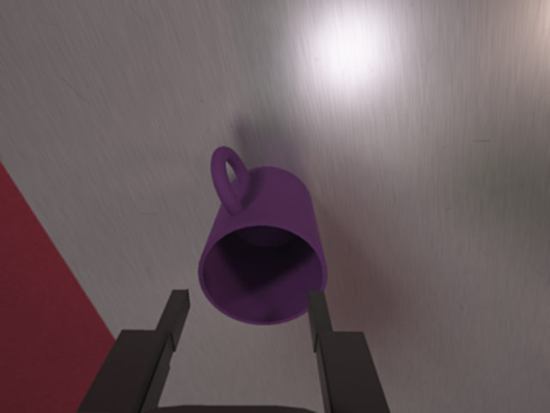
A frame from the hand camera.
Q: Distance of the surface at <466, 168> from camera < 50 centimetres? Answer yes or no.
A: yes
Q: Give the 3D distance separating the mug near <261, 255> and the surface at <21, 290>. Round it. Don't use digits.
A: one hundred thirty-nine centimetres
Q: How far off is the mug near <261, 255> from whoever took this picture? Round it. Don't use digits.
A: twenty-nine centimetres
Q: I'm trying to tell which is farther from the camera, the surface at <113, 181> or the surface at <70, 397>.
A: the surface at <70, 397>
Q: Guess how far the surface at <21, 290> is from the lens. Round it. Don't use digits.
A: one hundred twenty-two centimetres
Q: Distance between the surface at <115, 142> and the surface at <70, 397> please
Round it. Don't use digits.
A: one hundred eighty-one centimetres
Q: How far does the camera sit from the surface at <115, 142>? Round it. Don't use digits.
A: twenty-six centimetres
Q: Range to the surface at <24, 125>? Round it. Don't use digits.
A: twenty-six centimetres
